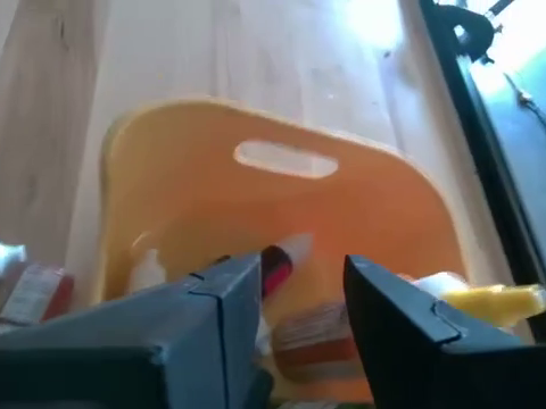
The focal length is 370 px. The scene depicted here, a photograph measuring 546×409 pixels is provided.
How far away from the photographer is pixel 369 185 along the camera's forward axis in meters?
0.171

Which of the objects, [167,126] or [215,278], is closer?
[215,278]

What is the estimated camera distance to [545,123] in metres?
2.609

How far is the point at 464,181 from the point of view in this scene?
32.1cm

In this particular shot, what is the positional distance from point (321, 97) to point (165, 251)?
17.2 centimetres

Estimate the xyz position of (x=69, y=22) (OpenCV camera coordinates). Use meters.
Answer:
(-0.114, -0.102, 0.205)

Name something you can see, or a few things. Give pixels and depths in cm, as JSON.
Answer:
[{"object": "pale cap", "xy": [297, 247], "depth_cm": 19.5}]

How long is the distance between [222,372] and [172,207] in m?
0.117

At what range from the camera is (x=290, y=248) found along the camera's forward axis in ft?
0.631

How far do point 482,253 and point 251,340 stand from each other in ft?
0.864

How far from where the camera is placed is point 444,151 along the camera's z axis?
0.327 m

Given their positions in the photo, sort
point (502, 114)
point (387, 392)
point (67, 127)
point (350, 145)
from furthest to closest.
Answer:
point (502, 114)
point (67, 127)
point (350, 145)
point (387, 392)

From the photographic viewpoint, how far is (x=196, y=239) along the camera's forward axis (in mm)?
181

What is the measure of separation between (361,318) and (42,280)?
11.5 centimetres

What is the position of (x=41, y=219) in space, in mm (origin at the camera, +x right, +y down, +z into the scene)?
(-100, 7, 157)

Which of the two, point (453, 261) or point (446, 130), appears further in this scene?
point (446, 130)

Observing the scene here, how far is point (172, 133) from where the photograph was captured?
0.417ft

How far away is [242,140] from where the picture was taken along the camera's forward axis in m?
0.143
